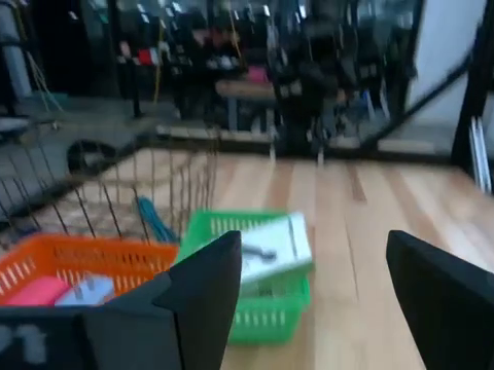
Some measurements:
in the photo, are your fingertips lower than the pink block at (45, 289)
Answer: No.
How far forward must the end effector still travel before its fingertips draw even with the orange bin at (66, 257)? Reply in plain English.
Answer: 0.179 metres ahead.
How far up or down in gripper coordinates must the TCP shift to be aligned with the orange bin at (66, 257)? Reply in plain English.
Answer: You'd move 0.116 metres down.
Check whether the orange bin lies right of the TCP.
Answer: No
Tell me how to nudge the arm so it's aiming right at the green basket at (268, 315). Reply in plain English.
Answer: Shift 0.025 metres left and 0.124 metres down.
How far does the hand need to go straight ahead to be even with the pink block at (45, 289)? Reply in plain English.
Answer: 0.137 metres.
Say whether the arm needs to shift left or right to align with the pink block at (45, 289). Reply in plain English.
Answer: left
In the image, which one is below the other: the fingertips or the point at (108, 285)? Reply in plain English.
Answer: In the image, the point at (108, 285) is below the fingertips.
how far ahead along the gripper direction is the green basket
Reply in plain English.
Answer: About 0.111 metres, forward only.
